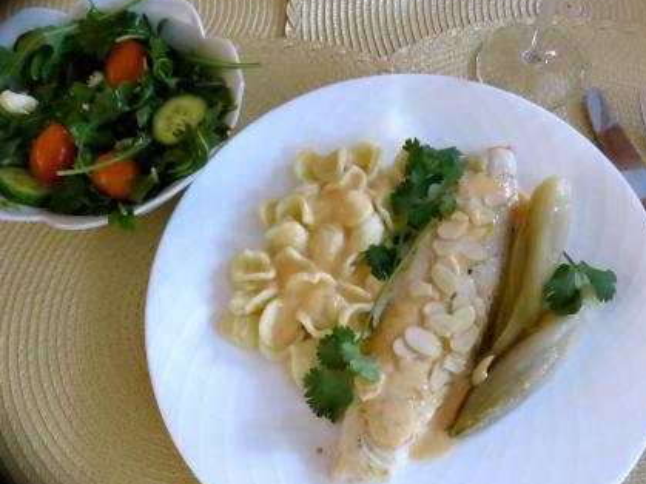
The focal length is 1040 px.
Can you measure the green herb garnish seen at 417,202 to the fish fillet seen at 432,326, in inches?
2.6
Where along the depth axis is the fish fillet seen at 432,326, counting from the camera, in inches?
19.5
How distant is the pasta shell seen at 278,330 from the cherry tomato slice seen at 51,153, in inches?
5.7
Give me the range from the camera to the green herb garnish seen at 417,202. Measure in inches.
20.7
How much distance separates the camera from the point at 546,222, in inches?
20.2
How far off is the cherry tomato slice seen at 51,153 from whoever took this picture, in inches?
20.5
is the camera less than 40 inches away from the pasta shell seen at 278,330
Write 1 for yes and 0 for no.
1
